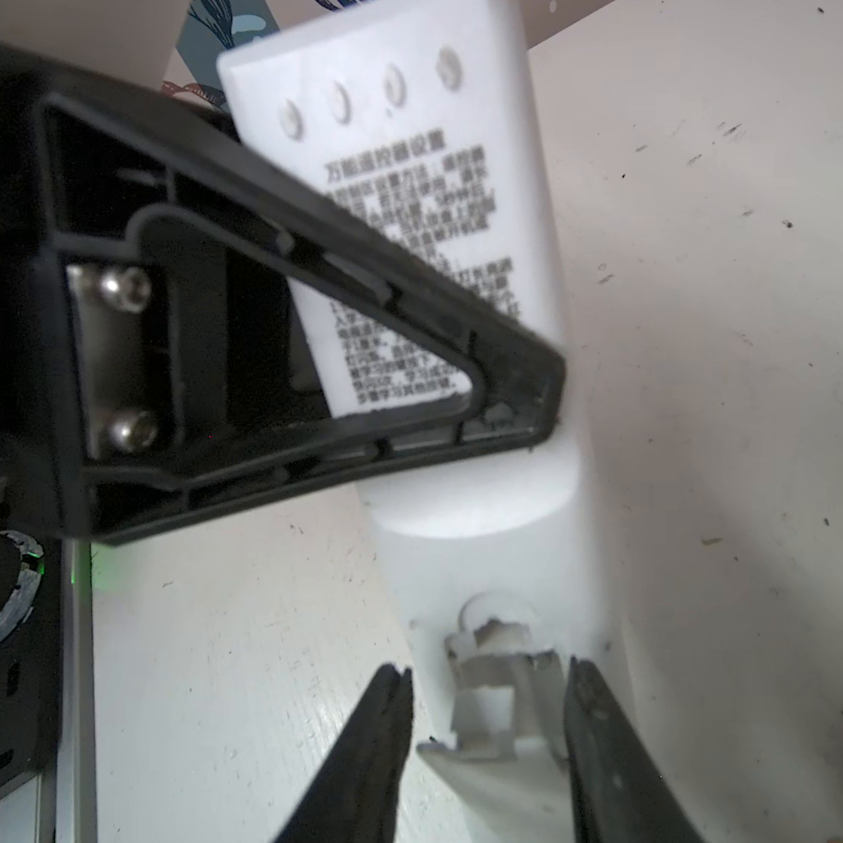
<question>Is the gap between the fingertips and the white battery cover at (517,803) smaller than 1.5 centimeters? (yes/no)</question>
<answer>No.</answer>
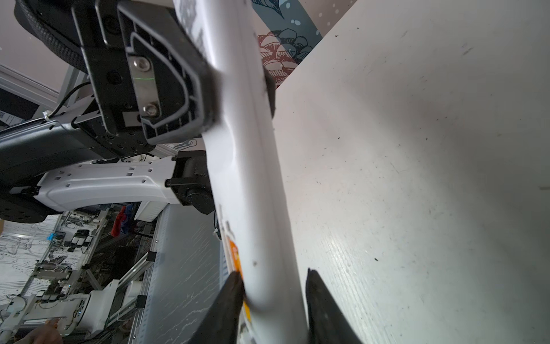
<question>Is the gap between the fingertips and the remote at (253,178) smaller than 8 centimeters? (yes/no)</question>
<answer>Yes.</answer>
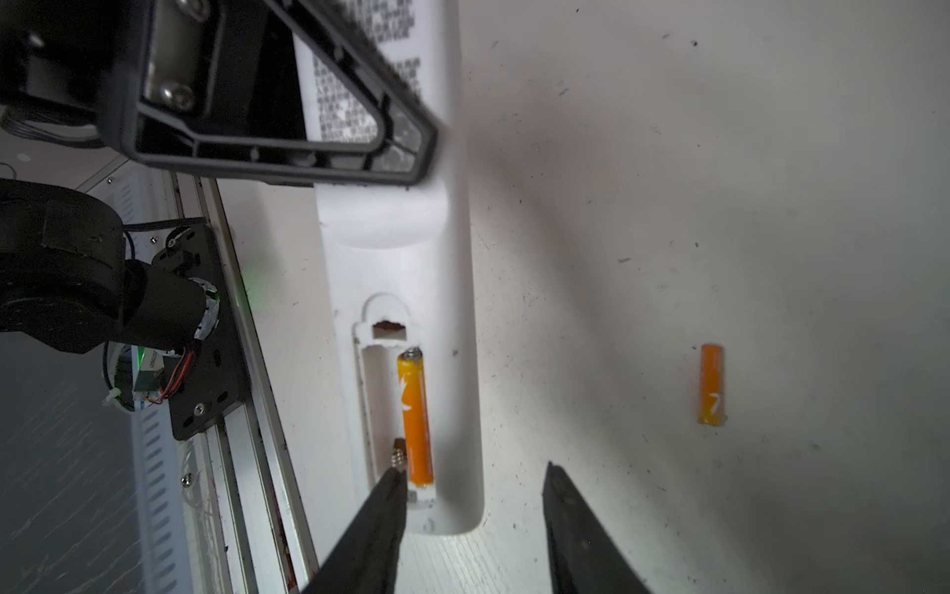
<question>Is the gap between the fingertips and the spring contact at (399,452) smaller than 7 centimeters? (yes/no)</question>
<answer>Yes.</answer>
